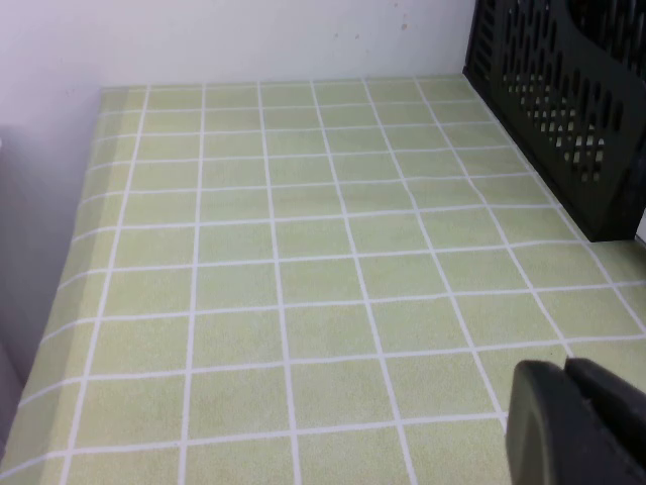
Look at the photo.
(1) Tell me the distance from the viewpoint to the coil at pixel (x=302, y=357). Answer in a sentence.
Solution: I'd need a view that shows the coil, and this one doesn't.
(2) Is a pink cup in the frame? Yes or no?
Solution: No.
